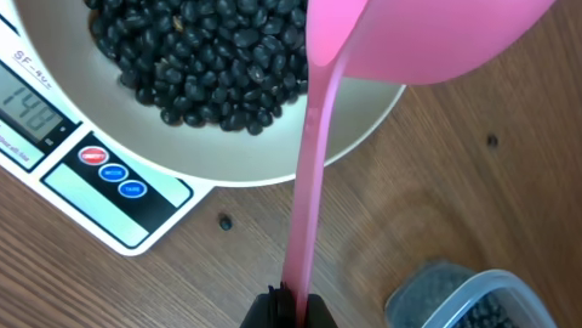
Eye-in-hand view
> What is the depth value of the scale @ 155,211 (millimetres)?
241 mm
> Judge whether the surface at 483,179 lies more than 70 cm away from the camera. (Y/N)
N
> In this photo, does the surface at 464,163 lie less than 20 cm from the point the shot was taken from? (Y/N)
N
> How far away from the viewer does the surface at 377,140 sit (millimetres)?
305 mm
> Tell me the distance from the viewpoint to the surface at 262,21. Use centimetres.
19.3 cm
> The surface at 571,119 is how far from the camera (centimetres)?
37.1 cm
